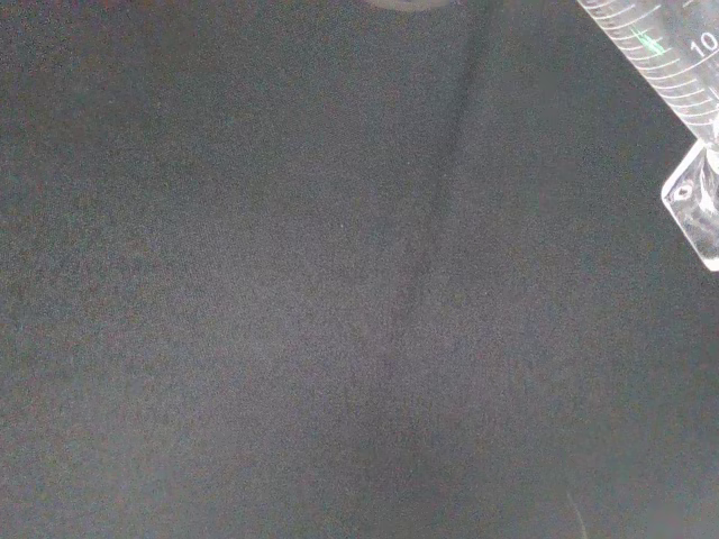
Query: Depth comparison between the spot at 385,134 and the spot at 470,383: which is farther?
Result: the spot at 470,383
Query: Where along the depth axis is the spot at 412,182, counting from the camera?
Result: 29.5 centimeters
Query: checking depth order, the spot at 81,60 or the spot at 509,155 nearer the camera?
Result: the spot at 81,60
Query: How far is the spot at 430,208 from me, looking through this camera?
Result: 30.1 centimeters
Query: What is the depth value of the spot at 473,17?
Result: 28.3 centimeters
